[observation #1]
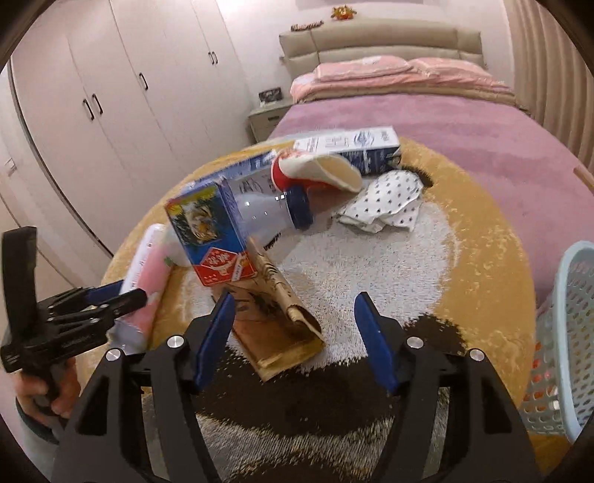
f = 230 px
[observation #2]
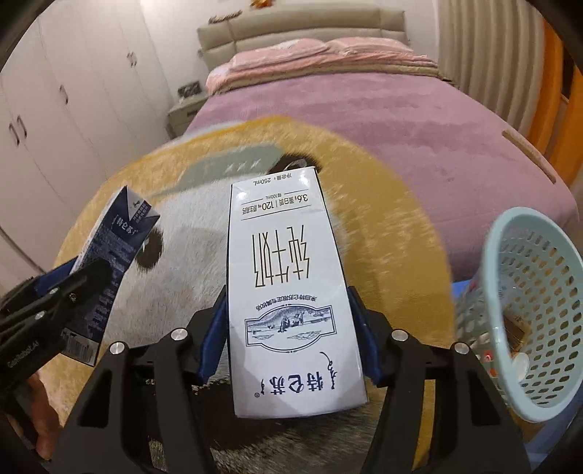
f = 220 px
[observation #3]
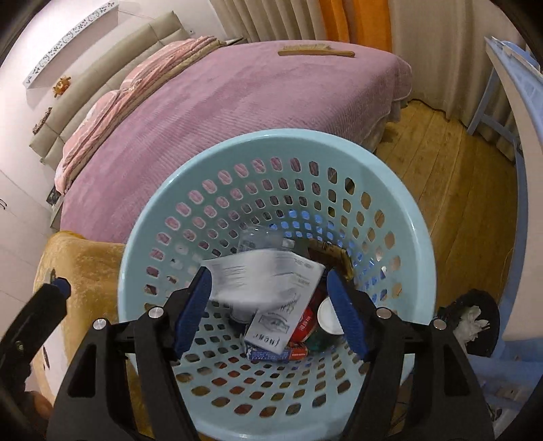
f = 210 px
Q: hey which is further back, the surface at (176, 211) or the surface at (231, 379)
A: The surface at (176, 211) sits farther back.
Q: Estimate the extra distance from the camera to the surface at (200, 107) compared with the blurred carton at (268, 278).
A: It's 0.436 m farther away.
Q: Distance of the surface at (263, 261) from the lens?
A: 0.226 m from the camera.
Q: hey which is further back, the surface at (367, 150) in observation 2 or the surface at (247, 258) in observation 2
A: The surface at (367, 150) in observation 2 is farther.
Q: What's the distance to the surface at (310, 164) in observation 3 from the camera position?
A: Its depth is about 0.198 m.
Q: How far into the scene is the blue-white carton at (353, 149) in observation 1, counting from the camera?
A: It's about 0.238 m away.
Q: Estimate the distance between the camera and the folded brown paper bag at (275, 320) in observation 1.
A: Somewhere near 0.146 m.
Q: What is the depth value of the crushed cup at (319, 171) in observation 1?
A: Around 0.180 m.
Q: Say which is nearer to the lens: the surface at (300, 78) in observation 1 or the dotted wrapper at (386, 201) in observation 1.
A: Looks like the dotted wrapper at (386, 201) in observation 1.
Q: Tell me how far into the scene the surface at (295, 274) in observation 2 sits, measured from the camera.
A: About 0.100 m.
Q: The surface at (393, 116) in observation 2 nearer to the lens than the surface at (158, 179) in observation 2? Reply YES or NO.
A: NO.
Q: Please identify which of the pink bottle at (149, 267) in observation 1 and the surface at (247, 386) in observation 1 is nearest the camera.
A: Pretty sure it's the surface at (247, 386) in observation 1.
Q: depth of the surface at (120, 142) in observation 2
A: Roughly 1.111 m from the viewpoint.
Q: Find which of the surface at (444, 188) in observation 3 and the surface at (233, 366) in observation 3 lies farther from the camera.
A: The surface at (444, 188) in observation 3 is further.
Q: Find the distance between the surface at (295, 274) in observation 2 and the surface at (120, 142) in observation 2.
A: Approximately 1.693 m.
